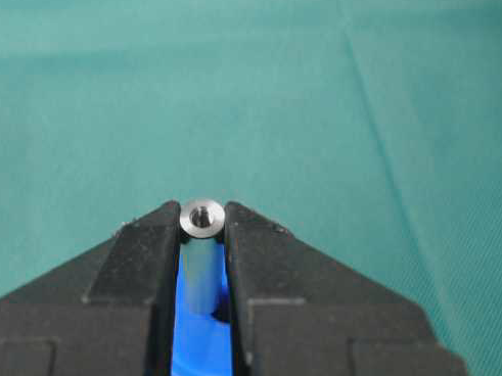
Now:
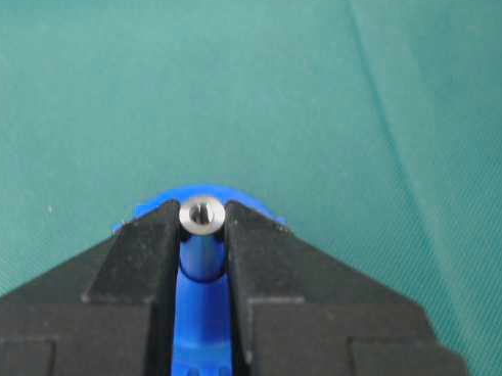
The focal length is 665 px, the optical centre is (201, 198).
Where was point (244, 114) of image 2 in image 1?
[262, 167]
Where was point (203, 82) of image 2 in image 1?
[225, 137]
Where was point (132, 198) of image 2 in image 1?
hidden
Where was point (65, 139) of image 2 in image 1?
[102, 191]
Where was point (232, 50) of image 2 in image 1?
[250, 108]
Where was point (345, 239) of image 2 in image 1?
hidden
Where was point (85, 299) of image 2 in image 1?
on the gripper
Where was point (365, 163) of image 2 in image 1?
[371, 210]
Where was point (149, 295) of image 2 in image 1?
on the gripper
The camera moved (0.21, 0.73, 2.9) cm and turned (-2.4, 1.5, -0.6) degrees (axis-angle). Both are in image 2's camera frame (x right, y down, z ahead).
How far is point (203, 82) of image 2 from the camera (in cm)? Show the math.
In image 1: (225, 137)
Lens distortion: small
Corrected for the turn = (225, 137) rotated by (2.4, -1.5, 0.6) degrees = (208, 109)
Parallax in y = 109 − 82 = 27 px
Pixels from centre = 109 − 198 = -89 px
Depth = (focal length × move down − pixels from centre × move ahead) ÷ parallax = (665 × 0.73 − (-89) × 2.9) ÷ 27 = (485.45 − (-258.1)) ÷ 27 = 743.55 ÷ 27 = 27.5 cm
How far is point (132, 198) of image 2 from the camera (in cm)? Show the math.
In image 1: hidden, so can't triangulate
Estimated depth ≈ 24.1 cm
